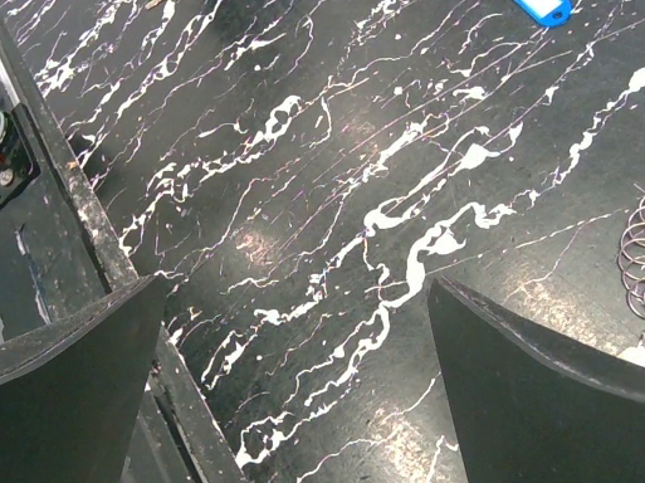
As seen in the photo, which lies farther from the camera: the spot at pixel (309, 462) or the spot at pixel (22, 464)? the spot at pixel (309, 462)
As seen in the photo, which lies farther from the camera: the spot at pixel (521, 98) or the spot at pixel (496, 365)? the spot at pixel (521, 98)
What distance separates the spot at pixel (521, 98) from the spot at pixel (309, 462)? 10.7 inches
Find the distance between the spot at pixel (303, 351) and the camera. 13.2 inches
How much distance separates the camera from the spot at pixel (387, 193)? 13.6 inches
What depth does the camera see the spot at pixel (384, 293) at? 12.8 inches
How far apart are the spot at pixel (22, 464) and the spot at pixel (384, 293) in real space, point to point? 10.5 inches
Measure the spot at pixel (496, 365) to the spot at pixel (303, 351), straight line. 9.6 inches
